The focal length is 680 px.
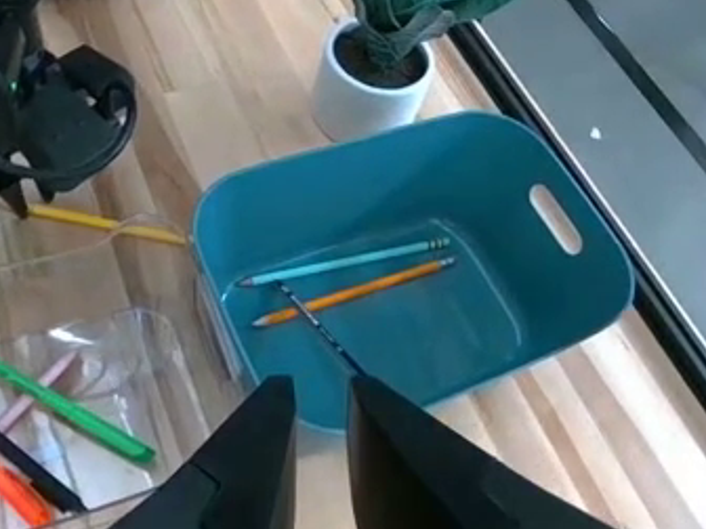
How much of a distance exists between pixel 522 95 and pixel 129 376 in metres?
0.478

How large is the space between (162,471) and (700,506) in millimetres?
402

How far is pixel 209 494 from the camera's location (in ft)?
0.210

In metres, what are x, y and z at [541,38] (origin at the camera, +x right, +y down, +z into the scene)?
(0.575, -0.703, 2.237)

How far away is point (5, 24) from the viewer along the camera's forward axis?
1.074 ft

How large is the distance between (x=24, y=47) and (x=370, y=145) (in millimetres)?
245

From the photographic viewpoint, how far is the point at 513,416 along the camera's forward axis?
543 mm

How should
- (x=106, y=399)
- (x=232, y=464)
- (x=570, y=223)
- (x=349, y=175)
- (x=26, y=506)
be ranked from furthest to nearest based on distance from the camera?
(x=570, y=223) → (x=349, y=175) → (x=106, y=399) → (x=26, y=506) → (x=232, y=464)

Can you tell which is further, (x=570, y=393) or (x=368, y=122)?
(x=368, y=122)

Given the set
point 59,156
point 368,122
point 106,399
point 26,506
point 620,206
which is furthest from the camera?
point 620,206

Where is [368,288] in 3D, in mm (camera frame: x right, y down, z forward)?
(11, 20, 566)

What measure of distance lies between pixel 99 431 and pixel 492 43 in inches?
22.10

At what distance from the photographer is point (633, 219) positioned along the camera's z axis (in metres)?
1.930

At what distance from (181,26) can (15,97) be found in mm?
370

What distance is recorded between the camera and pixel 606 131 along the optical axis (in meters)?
2.087

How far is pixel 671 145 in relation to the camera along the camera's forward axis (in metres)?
2.119

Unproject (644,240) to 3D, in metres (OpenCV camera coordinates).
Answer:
(0.752, -0.062, 1.898)

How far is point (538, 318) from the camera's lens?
56.3cm

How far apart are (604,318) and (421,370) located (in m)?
0.139

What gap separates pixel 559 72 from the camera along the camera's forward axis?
217.3 cm

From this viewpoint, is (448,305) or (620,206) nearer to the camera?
(448,305)

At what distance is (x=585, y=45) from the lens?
7.434 ft

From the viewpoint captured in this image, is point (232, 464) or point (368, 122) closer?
point (232, 464)
